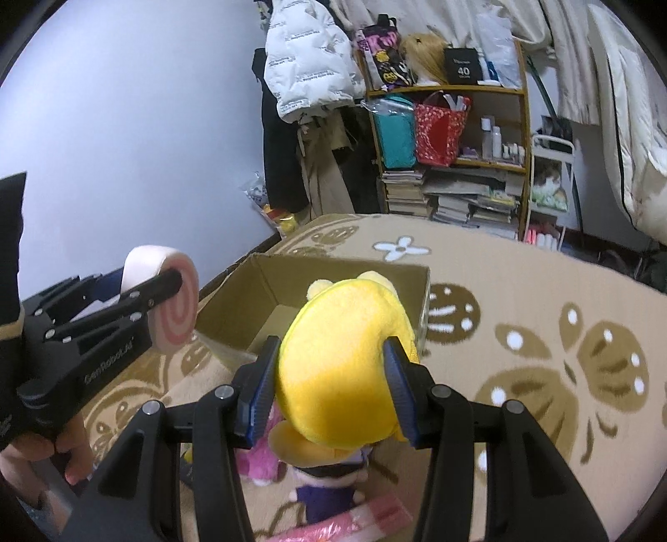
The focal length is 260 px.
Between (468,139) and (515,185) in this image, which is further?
(468,139)

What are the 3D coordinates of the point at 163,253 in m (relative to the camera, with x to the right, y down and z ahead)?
(-0.125, -0.017, 0.159)

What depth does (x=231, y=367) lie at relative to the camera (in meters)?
0.296

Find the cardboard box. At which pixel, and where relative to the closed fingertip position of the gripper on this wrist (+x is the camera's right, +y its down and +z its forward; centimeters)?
(346, 267), offset (1.4, -4.7, 17.4)

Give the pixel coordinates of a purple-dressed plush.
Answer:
(329, 492)

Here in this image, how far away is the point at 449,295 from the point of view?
1.189 ft

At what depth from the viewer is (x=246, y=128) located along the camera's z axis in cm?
112.6

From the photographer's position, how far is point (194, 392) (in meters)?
0.318

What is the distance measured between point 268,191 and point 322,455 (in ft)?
4.018

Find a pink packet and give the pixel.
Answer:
(354,521)

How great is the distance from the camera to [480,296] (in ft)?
1.140

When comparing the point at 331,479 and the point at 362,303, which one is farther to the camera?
the point at 331,479

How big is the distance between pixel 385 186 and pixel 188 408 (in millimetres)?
1234

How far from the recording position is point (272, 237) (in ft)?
4.887

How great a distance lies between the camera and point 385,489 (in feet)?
0.610

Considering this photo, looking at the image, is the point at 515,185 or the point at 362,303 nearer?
the point at 362,303

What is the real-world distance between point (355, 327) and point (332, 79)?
0.942 m

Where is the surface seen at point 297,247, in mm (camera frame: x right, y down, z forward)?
(-87, -68, 613)

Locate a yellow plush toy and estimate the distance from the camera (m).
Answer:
(346, 367), 0.102 m

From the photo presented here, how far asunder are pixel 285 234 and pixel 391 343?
129.9 cm

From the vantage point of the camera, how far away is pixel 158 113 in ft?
2.538
